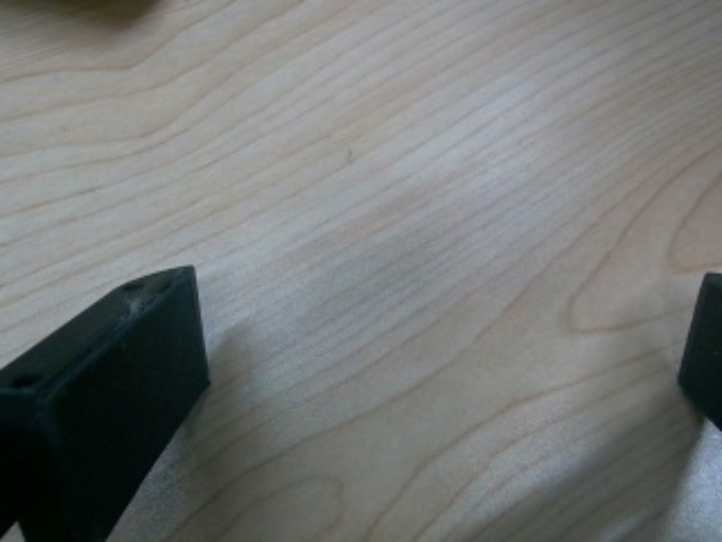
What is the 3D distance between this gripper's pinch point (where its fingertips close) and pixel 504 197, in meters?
0.029

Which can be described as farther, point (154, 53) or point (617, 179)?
point (154, 53)

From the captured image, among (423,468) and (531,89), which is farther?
(531,89)

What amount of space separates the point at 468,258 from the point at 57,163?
100 millimetres

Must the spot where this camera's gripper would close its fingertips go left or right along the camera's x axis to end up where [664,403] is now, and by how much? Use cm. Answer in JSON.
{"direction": "right", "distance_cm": 4.0}

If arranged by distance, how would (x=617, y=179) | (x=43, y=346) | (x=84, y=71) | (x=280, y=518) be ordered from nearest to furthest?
1. (x=43, y=346)
2. (x=280, y=518)
3. (x=617, y=179)
4. (x=84, y=71)

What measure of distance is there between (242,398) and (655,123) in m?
0.117

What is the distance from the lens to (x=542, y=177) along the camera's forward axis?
0.113 meters

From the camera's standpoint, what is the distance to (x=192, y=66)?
0.440ft

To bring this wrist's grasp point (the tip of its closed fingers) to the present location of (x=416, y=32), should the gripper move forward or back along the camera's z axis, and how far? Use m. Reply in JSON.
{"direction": "forward", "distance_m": 0.023}

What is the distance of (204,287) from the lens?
0.349ft

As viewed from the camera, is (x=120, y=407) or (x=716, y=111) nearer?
(x=120, y=407)

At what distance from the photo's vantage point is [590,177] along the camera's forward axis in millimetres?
112

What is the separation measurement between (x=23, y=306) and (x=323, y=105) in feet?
0.265

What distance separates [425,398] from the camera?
9.3 cm

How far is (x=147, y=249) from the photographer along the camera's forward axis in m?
0.111

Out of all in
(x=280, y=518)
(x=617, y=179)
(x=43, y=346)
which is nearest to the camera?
(x=43, y=346)

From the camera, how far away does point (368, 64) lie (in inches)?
5.16

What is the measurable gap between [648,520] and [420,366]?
0.158 ft

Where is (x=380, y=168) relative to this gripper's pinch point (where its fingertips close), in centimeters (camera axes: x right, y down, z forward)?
(-1.3, -3.2, 0.4)

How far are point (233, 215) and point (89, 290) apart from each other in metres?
0.034

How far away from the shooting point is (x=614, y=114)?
0.392 feet

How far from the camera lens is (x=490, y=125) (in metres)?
0.120

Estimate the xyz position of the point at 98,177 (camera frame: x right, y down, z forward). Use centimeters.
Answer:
(-6.2, -2.2, 12.0)

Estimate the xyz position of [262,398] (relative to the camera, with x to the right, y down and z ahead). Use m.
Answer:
(-0.019, 0.025, 0.096)

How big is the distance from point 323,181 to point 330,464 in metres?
0.062

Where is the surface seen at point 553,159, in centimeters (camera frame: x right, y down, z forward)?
(4.6, -2.7, 11.5)
